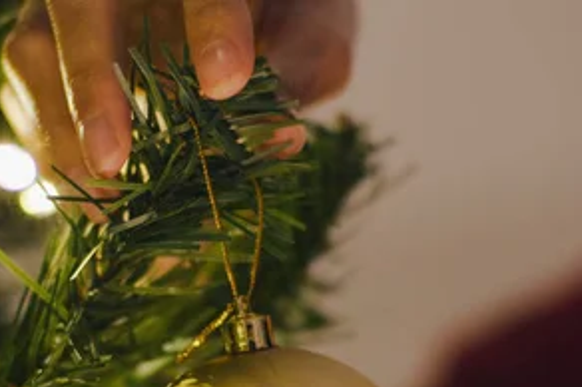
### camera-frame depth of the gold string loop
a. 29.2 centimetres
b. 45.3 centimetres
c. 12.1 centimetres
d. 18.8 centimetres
a

